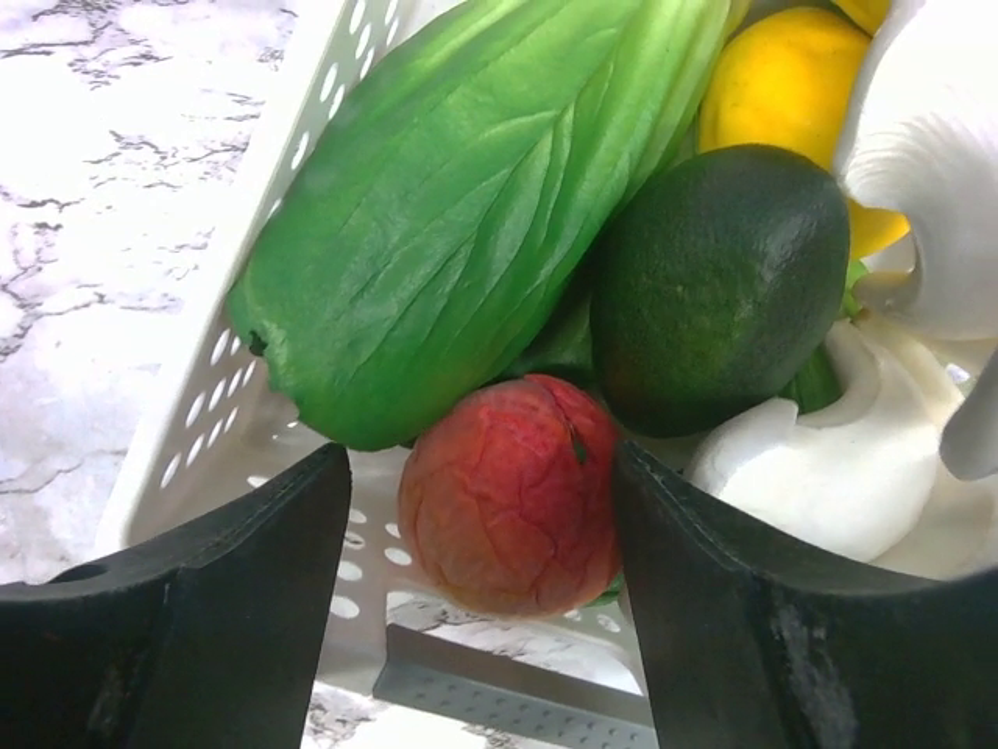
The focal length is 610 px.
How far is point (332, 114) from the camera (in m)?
0.128
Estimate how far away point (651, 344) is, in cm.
13.4
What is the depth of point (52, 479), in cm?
19.2
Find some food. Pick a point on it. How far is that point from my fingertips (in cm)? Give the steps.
Where the fingertips would meet: at (478, 459), depth ≈ 14.9 cm
Food: at (504, 492), depth ≈ 13.2 cm
Ahead = object depth − fingertip depth = 13.2 − 14.9 = -1.7 cm
Right of the fingertips ≈ 0.6 cm
Down from the fingertips ≈ 0.5 cm
Distance = √(ahead² + right² + down²) = √((-1.7)² + 0.6² + 0.5²) = 1.9 cm
